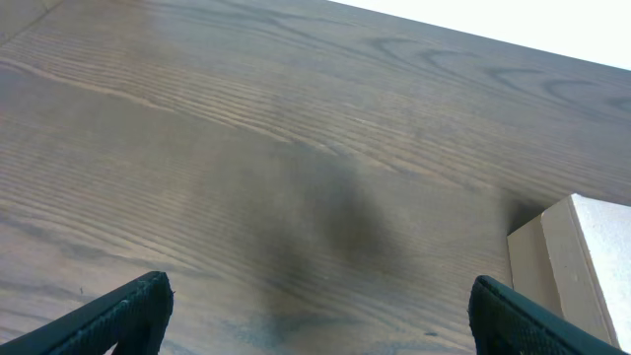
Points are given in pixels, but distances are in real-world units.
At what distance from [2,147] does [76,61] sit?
0.160 m

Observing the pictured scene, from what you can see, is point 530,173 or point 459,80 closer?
point 530,173

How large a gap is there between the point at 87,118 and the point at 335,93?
1.079 ft

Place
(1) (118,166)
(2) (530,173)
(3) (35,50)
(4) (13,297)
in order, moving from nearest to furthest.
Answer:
(4) (13,297)
(1) (118,166)
(2) (530,173)
(3) (35,50)

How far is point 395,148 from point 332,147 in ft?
0.273

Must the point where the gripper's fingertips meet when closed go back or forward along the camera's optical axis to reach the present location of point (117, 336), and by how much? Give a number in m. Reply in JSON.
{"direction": "back", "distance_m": 0.018}

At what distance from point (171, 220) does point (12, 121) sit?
25.5 cm

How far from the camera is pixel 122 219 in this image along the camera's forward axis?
0.337 meters

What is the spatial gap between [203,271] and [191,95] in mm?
251

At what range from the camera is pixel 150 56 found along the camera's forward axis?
47.8 centimetres

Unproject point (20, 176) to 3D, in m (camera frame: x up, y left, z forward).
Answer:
(0.003, 0.334, 0.354)

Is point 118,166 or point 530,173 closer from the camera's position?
point 118,166

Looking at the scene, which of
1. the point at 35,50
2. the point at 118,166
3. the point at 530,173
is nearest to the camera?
the point at 118,166

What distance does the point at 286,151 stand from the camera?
0.403 m

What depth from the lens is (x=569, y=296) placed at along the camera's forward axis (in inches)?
10.09

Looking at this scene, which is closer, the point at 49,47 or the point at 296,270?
the point at 296,270

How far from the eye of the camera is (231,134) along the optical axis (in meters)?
0.411

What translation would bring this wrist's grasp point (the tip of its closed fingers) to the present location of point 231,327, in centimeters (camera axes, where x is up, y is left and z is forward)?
(-10.3, 7.9, 19.6)

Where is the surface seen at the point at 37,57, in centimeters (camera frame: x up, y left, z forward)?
(17.4, 40.4, 45.6)

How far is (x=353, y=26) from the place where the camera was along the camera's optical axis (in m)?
0.556

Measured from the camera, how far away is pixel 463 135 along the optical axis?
1.449 ft

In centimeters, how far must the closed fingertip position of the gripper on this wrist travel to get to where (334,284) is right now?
23.7

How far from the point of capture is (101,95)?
1.403ft

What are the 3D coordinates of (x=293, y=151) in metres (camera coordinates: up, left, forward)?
(0.034, 0.032, 0.404)

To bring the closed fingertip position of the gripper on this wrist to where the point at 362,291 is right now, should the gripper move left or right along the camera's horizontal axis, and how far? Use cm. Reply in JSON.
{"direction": "right", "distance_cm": 4.4}

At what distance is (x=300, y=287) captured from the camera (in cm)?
31.6

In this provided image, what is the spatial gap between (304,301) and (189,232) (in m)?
0.139
